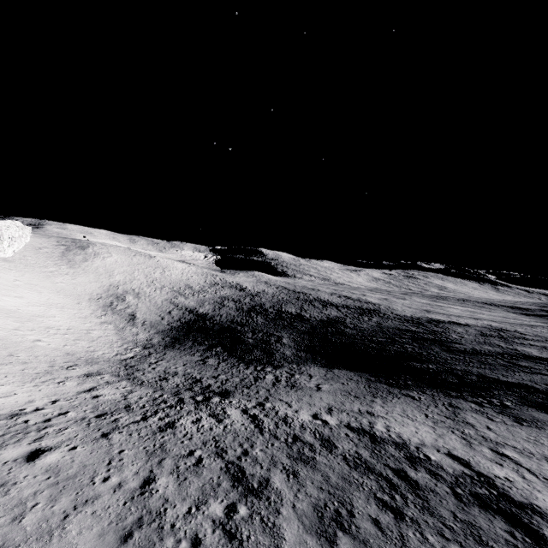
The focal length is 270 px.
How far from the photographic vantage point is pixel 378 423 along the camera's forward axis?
18234mm

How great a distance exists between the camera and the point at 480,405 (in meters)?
21.5

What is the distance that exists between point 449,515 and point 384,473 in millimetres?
2852

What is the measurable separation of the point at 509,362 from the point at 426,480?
29.9m

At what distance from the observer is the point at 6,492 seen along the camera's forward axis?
9.26 metres

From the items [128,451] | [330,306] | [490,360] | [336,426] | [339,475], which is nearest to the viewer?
[339,475]

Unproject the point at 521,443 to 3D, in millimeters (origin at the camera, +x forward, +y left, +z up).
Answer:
(15469, -13994, -9595)

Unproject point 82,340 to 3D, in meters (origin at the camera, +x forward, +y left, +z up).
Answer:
(41.28, 28.83, -10.00)

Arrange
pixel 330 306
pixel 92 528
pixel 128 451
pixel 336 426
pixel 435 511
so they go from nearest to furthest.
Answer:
pixel 92 528, pixel 435 511, pixel 128 451, pixel 336 426, pixel 330 306

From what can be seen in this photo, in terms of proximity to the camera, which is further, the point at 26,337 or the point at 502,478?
the point at 26,337

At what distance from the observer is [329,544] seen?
26.9ft

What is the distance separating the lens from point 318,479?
457 inches

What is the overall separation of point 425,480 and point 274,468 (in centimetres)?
654

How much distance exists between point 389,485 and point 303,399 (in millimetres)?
12372

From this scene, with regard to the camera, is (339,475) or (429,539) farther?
(339,475)

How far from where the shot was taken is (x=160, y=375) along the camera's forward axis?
3055cm

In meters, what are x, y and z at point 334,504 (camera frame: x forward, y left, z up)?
(9.99, -2.20, -8.42)

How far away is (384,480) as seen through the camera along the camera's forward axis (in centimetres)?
1168

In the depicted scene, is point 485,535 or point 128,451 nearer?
point 485,535

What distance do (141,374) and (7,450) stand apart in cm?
1900

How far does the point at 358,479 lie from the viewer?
458 inches

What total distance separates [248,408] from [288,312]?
4978 centimetres

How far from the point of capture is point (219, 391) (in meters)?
25.4
